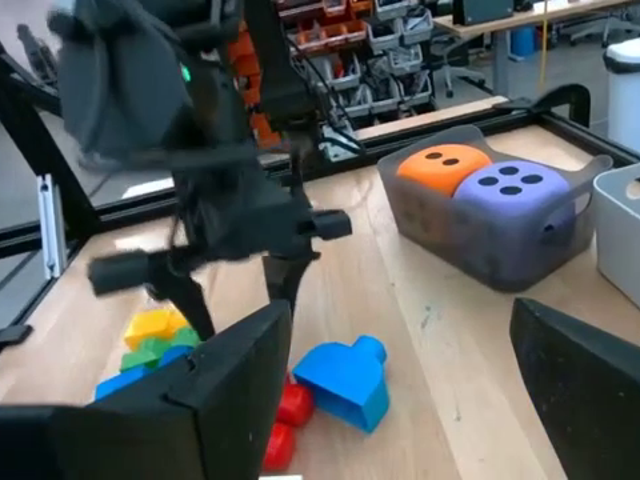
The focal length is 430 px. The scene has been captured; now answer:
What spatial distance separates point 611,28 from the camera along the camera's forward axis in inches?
168.16

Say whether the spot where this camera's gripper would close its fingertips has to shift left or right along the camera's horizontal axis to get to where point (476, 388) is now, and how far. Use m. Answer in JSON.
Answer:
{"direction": "right", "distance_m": 0.089}

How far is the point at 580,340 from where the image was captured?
0.245ft

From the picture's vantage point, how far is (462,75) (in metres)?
3.504

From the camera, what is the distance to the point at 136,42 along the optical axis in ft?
0.686

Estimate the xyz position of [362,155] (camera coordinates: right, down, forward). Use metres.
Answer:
(0.067, -0.131, 0.668)

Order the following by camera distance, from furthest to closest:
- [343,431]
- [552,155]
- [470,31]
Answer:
[470,31] → [552,155] → [343,431]

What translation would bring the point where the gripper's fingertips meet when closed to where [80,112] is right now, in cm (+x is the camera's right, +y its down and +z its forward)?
(-13.4, -8.0, 10.8)

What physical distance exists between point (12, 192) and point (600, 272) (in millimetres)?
4050

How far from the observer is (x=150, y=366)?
338mm

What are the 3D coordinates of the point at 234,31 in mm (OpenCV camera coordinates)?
(-52, -127, 268)

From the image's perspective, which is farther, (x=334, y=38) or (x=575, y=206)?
(x=334, y=38)

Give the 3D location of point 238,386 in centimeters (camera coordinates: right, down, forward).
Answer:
(-1.3, 2.4, 7.3)

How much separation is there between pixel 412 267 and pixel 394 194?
0.264ft

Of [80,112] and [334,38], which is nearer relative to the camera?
[80,112]

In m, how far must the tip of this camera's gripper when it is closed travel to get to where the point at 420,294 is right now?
0.293

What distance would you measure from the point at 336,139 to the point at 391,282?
1.144 ft

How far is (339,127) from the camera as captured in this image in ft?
2.343

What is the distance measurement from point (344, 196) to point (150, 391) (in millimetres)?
547

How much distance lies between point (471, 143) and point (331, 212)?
22.3 centimetres

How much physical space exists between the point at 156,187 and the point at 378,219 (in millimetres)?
433

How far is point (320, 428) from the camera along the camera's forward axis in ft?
0.984

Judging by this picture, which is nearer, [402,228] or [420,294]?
[420,294]

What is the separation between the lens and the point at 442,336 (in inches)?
13.43

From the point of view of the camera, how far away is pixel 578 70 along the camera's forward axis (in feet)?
10.586

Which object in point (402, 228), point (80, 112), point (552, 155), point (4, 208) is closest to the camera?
point (80, 112)

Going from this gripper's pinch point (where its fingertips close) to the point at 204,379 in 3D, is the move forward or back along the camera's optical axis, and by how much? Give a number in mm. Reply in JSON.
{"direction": "back", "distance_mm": 41}
